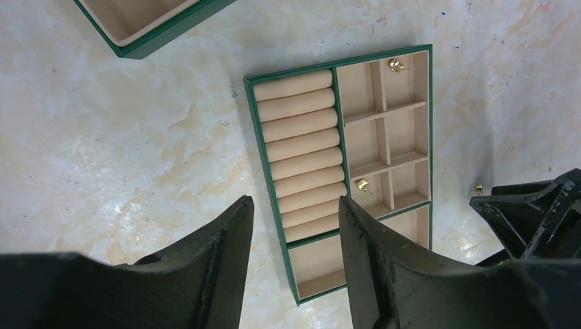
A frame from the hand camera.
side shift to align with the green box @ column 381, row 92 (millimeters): right: 72
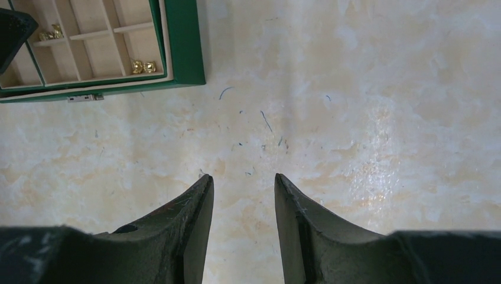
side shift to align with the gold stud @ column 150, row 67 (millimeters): left: 91
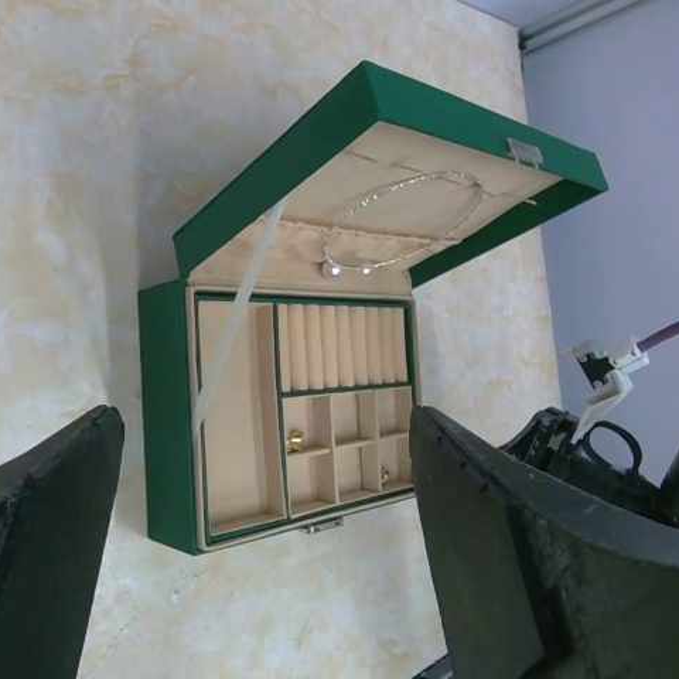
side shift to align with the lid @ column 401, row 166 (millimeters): right: 71
